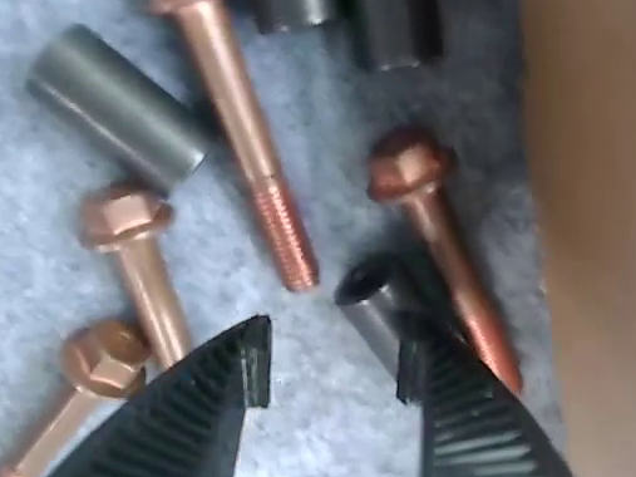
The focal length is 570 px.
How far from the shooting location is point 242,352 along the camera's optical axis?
11.0cm

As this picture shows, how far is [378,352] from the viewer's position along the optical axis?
5.41 inches

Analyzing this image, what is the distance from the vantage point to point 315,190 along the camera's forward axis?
5.10 inches

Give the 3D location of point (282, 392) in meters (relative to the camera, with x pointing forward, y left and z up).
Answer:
(0.150, 0.009, -0.040)

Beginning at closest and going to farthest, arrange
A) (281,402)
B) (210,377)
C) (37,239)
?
(210,377), (37,239), (281,402)

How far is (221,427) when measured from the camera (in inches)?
3.69

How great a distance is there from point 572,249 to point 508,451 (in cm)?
4.9

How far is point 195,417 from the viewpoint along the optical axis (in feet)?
0.305

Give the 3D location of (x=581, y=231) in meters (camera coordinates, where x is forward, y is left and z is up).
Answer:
(0.110, -0.051, 0.001)

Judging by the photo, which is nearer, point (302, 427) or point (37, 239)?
point (37, 239)

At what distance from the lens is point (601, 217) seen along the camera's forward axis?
9.9 cm

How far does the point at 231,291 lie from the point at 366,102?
5.5 cm

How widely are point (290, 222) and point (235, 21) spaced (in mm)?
43

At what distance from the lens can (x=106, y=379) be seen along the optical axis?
0.123 m

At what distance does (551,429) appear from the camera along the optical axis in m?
0.164

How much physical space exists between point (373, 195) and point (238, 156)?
0.029 metres

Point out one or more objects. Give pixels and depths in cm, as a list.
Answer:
- grey carpet [4, 220]: 12.4 cm

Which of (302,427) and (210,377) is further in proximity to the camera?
(302,427)
